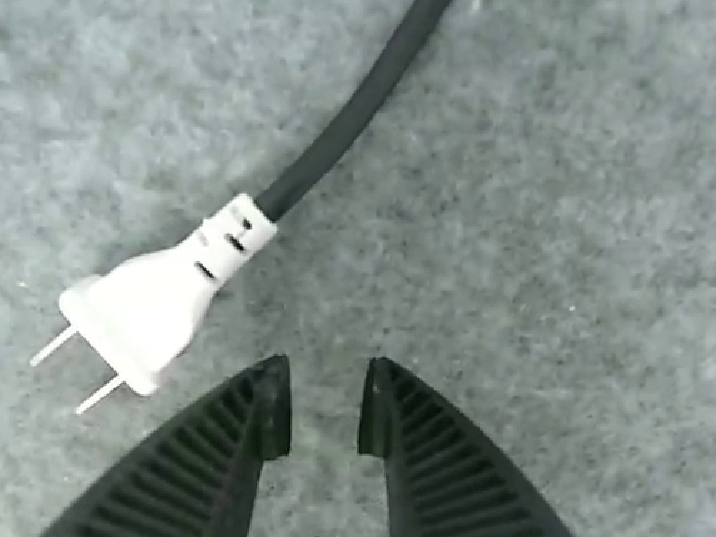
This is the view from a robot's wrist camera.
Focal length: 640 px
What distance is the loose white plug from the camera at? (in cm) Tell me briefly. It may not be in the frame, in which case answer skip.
Roughly 11.6 cm from the viewpoint.
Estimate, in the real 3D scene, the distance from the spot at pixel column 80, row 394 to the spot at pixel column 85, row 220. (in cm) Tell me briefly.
approx 3.6 cm
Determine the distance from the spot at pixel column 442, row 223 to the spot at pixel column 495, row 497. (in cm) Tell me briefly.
About 5.6 cm.
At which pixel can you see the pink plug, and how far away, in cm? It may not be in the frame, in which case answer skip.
skip
